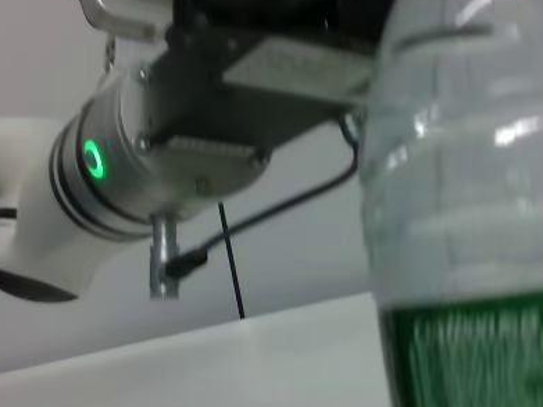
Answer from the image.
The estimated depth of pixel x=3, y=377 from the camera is 0.71 metres.
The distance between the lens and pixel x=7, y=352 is 0.75 metres.
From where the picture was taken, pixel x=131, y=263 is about 0.75 metres away.
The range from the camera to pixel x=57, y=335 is 0.75 metres.
